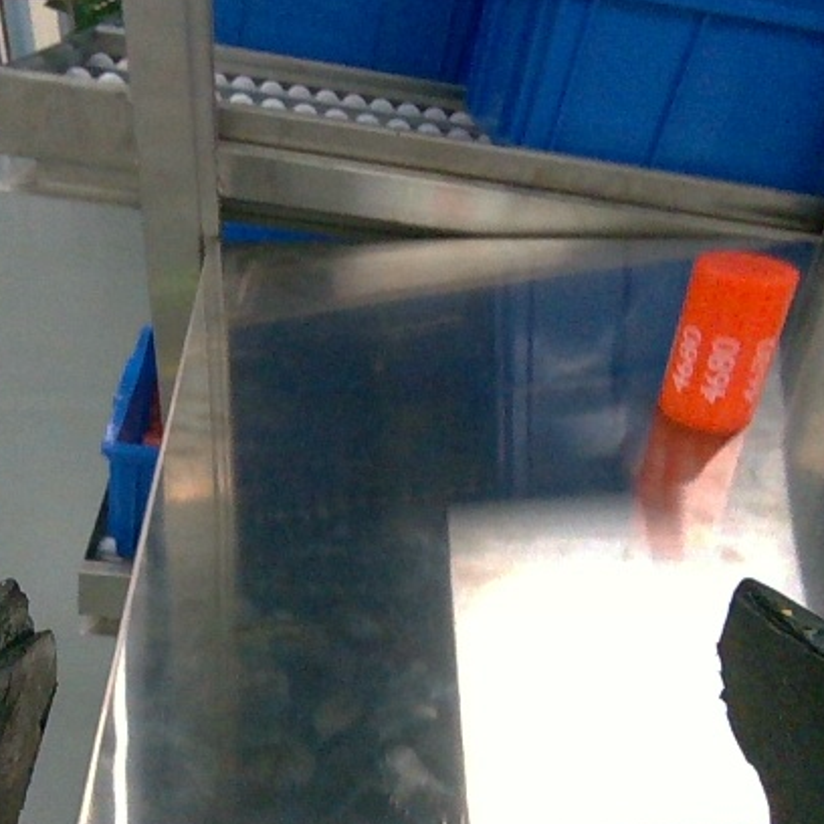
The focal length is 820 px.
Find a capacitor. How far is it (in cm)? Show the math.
Location: (728, 344)
Endpoints: (678, 326), (773, 356)
Span in the image = √((773 - 678)² + (356 - 326)²) = 100 px
True span ≈ 4.6 cm
Distance from the camera = focal length · true span / span in the image = 820 · 4.6 / 100 = 37.7 cm
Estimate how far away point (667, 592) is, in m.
0.314
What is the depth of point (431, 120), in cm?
103.2
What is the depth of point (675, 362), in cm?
42.4
